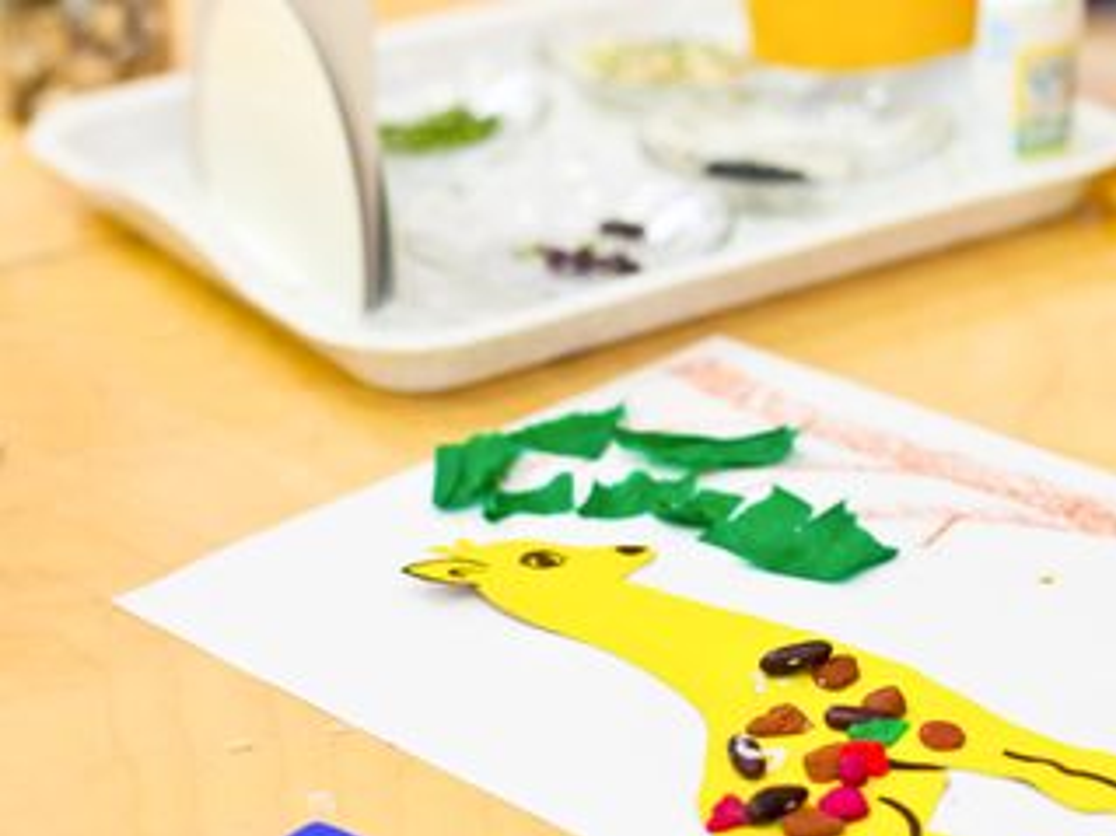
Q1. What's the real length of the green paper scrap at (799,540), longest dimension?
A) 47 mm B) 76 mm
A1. A

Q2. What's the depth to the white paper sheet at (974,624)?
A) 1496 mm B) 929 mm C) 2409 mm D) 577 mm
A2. B

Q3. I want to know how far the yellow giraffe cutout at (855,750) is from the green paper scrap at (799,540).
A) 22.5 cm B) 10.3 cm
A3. B

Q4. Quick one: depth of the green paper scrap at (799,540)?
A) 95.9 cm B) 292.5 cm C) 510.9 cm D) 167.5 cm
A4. A

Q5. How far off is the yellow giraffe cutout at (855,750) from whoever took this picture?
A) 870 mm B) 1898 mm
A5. A

